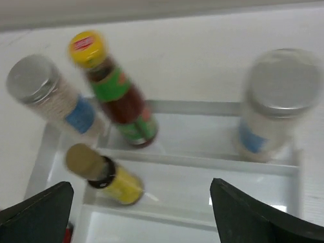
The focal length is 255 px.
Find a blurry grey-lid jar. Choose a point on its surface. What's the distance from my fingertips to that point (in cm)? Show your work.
Where the fingertips would meet: at (141, 185), depth ≈ 14.9 cm
Blurry grey-lid jar: at (277, 105), depth ≈ 20.0 cm
Forward = object depth - fingertip depth = 20.0 - 14.9 = 5.1 cm
Right of the fingertips ≈ 10.6 cm
Down from the fingertips ≈ -5.7 cm
Straight-line distance = √(forward² + right² + down²) = √(5.1² + 10.6² + (-5.7)²) = 13.1 cm
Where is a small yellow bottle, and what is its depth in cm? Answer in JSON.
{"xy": [113, 180], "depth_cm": 26.4}
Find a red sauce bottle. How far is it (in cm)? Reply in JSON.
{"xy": [119, 95], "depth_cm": 26.2}
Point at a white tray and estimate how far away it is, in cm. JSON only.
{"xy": [200, 209], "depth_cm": 33.4}
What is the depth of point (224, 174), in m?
0.34
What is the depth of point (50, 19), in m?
0.55
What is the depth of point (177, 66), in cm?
41.8
